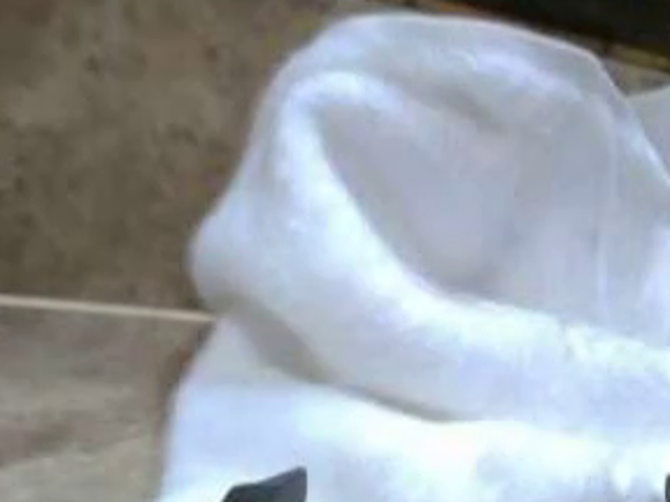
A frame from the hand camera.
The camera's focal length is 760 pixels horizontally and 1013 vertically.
What is the distance between the camera and the point at (94, 170) in cm? Digits only.
=> 32.2
Is the camera closer to the point at (643, 208) than to the point at (424, 417)? Yes or no?
=> No.
Tell me if the point at (505, 249) is nearer to the camera than 10cm. Yes or no?
=> No.
If you measured from the camera, would the point at (180, 33) or the point at (43, 498) be closer?
=> point at (43, 498)
How far apart are the point at (424, 417) and the point at (582, 180) in real space, point to point in cm? Digits only.
=> 9.7
Based on this photo, what's the distance between the point at (180, 33) and the point at (643, 208) in cm? Digits only.
=> 19.4
